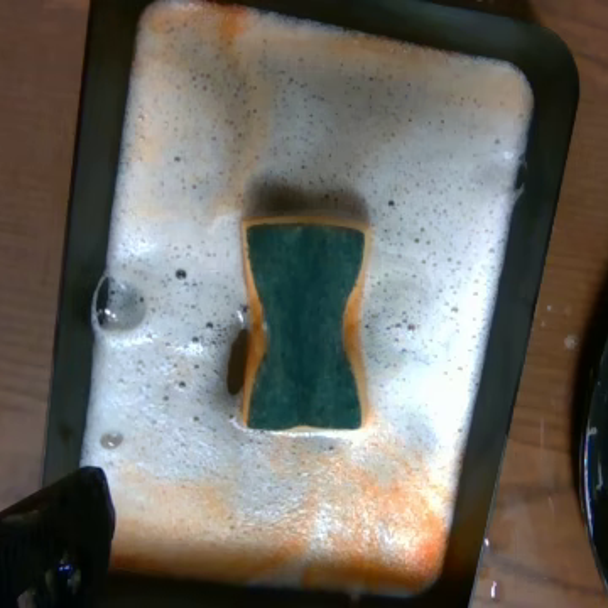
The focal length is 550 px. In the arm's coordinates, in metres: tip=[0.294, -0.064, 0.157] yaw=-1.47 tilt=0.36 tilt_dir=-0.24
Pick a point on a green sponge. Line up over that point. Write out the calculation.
Green sponge: at (303, 321)
Going straight down, the gripper lands at: (313, 349)
Gap right in the image ~ -0.004 m
Gap up in the image ~ 0.011 m
Image right, in the arm's axes = (cos(yaw), sin(yaw)) = (cos(-1.47), sin(-1.47)) = (0.101, -0.995)
Image up, in the arm's axes = (-sin(yaw), cos(yaw)) = (0.995, 0.101)
Move = gap right * image right + gap up * image up = -0.004 * (0.101, -0.995) + 0.011 * (0.995, 0.101) = (0.011, 0.005) m
New position = tip + move = (0.294, -0.064) + (0.011, 0.005) = (0.305, -0.059) m
Distance to move = sqrt(0.011**2 + 0.005**2) = 0.012 m
Lined up before moving (within 0.02 m)? 0.012 < 0.02, so yes
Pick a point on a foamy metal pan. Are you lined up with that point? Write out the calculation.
Foamy metal pan: at (73, 254)
Going straight down, the gripper lands at: (313, 349)
Gap right in the image ~ -0.103 m
Gap up in the image ~ 0.039 m
Image right, in the arm's axes = (cos(yaw), sin(yaw)) = (cos(-1.47), sin(-1.47)) = (0.101, -0.995)
Image up, in the arm's axes = (-sin(yaw), cos(yaw)) = (0.995, 0.101)
Move = gap right * image right + gap up * image up = -0.103 * (0.101, -0.995) + 0.039 * (0.995, 0.101) = (0.028, 0.106) m
New position = tip + move = (0.294, -0.064) + (0.028, 0.106) = (0.322, 0.042) m
Distance to move = sqrt(0.028**2 + 0.106**2) = 0.110 m
Lined up (within 0.02 m)? 0.110 >= 0.02, so no
